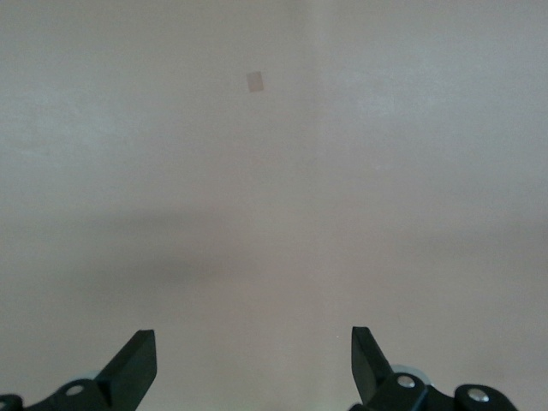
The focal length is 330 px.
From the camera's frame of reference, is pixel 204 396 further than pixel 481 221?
Yes

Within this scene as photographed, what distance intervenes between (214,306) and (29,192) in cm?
37.2

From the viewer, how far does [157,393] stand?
0.64m

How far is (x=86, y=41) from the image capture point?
0.51 m

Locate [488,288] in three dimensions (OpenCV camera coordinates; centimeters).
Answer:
(38.7, 14.6, 60.0)

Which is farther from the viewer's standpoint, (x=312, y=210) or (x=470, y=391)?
(x=312, y=210)

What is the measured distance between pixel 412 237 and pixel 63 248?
612mm

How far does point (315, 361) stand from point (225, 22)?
61.0cm

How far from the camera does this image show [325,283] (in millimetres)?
596

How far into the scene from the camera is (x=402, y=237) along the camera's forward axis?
0.58 meters

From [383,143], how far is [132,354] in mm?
506

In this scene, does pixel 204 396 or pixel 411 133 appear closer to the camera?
pixel 411 133

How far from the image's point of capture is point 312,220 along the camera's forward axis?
572mm

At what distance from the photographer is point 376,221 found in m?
0.57

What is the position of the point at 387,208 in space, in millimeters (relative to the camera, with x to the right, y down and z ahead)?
(190, -1, 569)

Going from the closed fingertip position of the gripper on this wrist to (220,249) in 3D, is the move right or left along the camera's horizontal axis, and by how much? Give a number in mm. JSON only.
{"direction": "left", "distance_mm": 88}

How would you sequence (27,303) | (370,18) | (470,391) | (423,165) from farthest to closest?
1. (27,303)
2. (423,165)
3. (370,18)
4. (470,391)

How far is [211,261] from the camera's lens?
23.08 inches

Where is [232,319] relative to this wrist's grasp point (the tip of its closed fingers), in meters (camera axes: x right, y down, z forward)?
(-0.071, 0.141, 0.445)

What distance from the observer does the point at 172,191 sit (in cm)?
56.1

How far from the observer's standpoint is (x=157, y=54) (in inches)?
20.31

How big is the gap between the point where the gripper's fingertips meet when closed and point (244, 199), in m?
0.41

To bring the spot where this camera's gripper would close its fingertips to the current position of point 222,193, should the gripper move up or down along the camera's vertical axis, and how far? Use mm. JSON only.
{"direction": "up", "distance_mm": 88}

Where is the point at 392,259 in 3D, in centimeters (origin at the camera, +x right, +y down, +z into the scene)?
(20.6, 9.0, 58.8)

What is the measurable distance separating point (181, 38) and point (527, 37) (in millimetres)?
540

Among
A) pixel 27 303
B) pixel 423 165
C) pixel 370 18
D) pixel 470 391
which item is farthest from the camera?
pixel 27 303

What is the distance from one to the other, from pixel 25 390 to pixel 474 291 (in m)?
0.87
